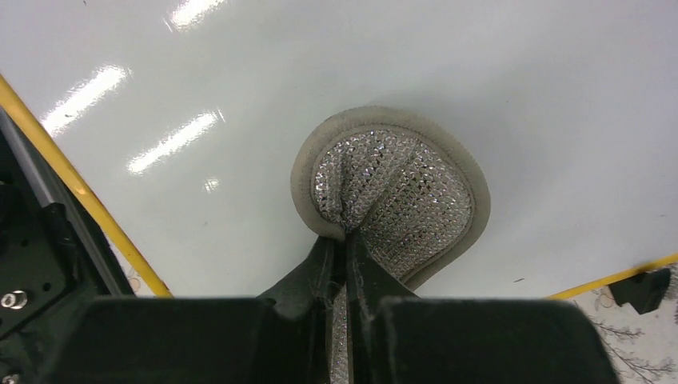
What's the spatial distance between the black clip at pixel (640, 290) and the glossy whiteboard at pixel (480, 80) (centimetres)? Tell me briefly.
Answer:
roughly 17.3 cm
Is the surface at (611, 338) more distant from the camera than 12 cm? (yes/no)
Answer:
Yes
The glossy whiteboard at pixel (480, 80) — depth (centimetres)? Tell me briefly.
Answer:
13.1 cm.
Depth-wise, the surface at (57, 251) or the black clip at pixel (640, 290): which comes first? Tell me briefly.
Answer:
The black clip at pixel (640, 290), I think.
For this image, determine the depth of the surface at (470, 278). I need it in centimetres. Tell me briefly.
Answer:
Approximately 18.7 cm.
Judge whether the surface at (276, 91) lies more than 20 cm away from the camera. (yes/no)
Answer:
No
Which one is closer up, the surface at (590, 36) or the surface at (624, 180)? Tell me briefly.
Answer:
The surface at (590, 36) is in front.
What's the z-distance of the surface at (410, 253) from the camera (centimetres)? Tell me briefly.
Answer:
It's about 14.1 cm away.
